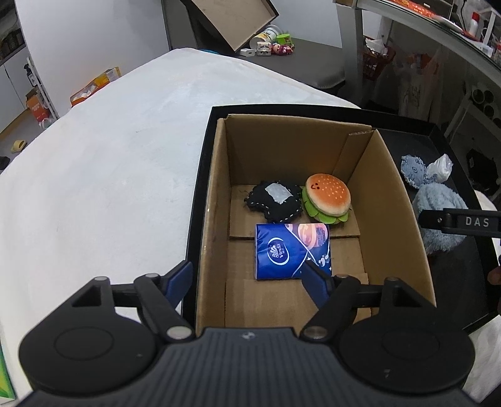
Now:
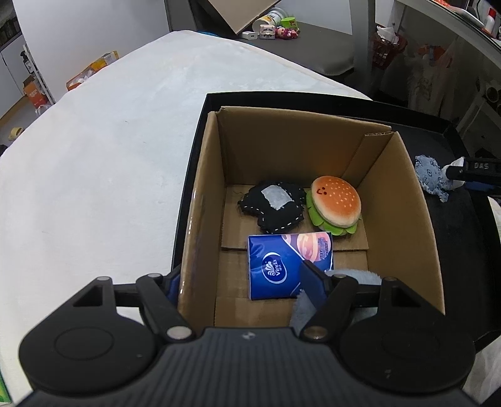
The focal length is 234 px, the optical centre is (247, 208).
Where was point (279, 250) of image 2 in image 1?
[282, 236]
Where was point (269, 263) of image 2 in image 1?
[274, 246]
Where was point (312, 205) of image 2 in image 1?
[307, 199]
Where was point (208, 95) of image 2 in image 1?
[213, 107]
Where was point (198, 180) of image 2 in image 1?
[214, 169]
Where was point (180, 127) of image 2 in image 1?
[187, 137]
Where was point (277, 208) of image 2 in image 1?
[280, 202]
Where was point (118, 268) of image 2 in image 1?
[132, 259]
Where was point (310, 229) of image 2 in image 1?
[307, 220]
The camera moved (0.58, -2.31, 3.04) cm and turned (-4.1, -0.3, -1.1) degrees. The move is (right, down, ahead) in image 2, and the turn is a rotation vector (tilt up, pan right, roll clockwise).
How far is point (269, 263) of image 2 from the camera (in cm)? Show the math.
Match in image 1: (274, 246)
Lens distortion: small
Without the rotation = (274, 246) rotated by (4.1, 0.3, 1.1) degrees = (274, 230)
Parallax in y = 230 - 263 = -33 px
Pixels from centre = 230 - 208 = 22 px
Depth = (focal length × move down - pixels from centre × move ahead) / parallax = (234 × (-2.31) - 22 × 3.04) / (-33) = (-540.54 - 66.88) / (-33) = -607.42 / (-33) = 18.4 cm
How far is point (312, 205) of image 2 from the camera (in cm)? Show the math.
Match in image 1: (307, 199)
Lens distortion: small
Without the rotation = (307, 199) rotated by (4.1, 0.3, 1.1) degrees = (309, 183)
Parallax in y = 183 - 205 = -22 px
Pixels from centre = 183 - 208 = -25 px
Depth = (focal length × move down - pixels from centre × move ahead) / parallax = (234 × (-2.31) - (-25) × 3.04) / (-22) = (-540.54 - (-76)) / (-22) = -464.54 / (-22) = 21.1 cm
